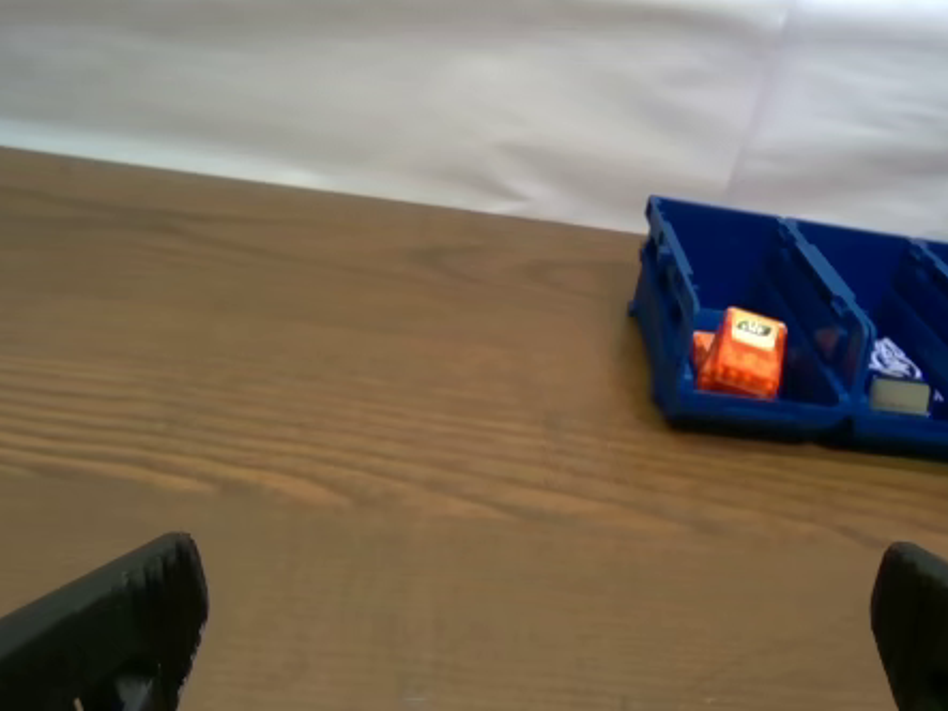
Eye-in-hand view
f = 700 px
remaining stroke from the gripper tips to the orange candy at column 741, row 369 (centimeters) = 27.1
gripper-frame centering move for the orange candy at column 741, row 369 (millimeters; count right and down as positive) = +103, +119
